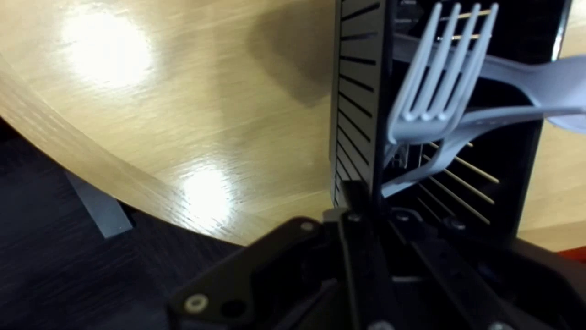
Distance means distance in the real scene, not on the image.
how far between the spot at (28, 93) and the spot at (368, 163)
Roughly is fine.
roughly 9 inches
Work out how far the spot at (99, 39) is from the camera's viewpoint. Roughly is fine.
roughly 9 inches
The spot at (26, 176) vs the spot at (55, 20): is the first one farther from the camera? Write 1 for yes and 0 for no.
1
